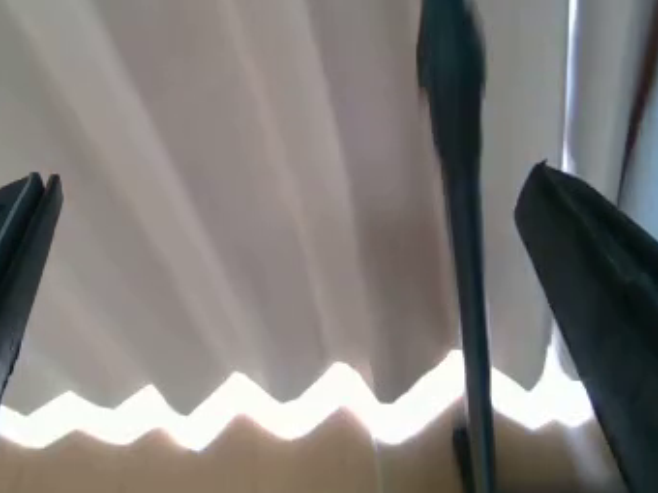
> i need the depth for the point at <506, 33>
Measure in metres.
0.499 metres
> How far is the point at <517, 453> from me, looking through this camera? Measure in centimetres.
92.5 centimetres
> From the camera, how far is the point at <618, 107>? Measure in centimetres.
52.1 centimetres
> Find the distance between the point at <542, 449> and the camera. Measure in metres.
0.922 metres
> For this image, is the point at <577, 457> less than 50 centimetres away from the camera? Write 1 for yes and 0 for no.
0
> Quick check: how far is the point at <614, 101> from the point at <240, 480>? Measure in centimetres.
75.7 centimetres
